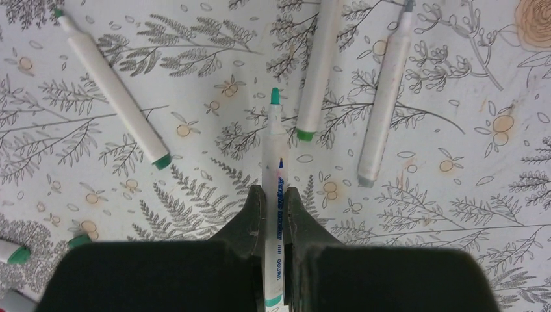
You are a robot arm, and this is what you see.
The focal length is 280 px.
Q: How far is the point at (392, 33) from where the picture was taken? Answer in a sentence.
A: The distance between the lens and the point at (392, 33) is 0.167 m.
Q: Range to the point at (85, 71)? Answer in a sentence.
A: Looking through the camera, the point at (85, 71) is about 0.179 m away.
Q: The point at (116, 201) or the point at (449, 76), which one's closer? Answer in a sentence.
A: Out of the point at (449, 76) and the point at (116, 201), closest to the camera is the point at (449, 76).
